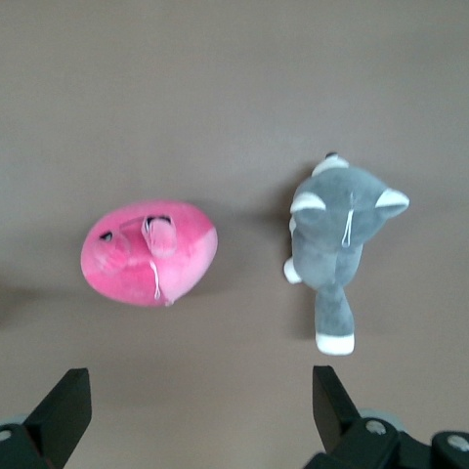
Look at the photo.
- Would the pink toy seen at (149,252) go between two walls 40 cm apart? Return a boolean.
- True
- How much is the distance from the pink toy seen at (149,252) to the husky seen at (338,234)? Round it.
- 23 cm
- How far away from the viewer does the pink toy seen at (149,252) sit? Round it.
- 45 cm
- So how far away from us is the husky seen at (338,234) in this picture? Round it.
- 46 cm
